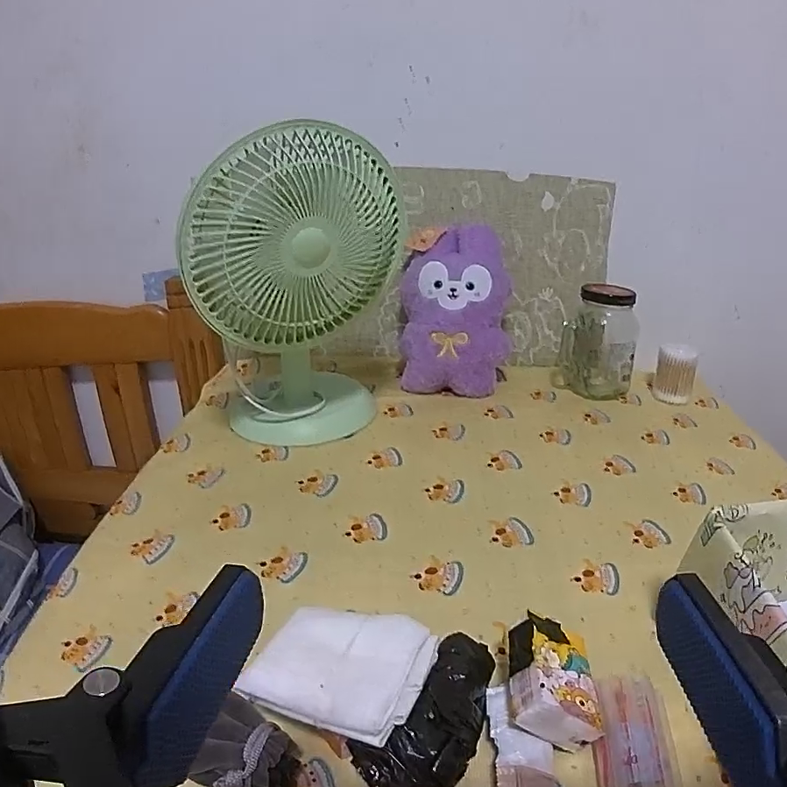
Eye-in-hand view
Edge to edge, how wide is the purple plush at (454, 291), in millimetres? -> I'd put it at 122 millimetres.
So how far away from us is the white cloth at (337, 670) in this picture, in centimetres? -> Around 24 centimetres.
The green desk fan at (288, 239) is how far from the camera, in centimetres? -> Somewhere near 42 centimetres.
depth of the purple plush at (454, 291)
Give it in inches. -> I'd estimate 25 inches.
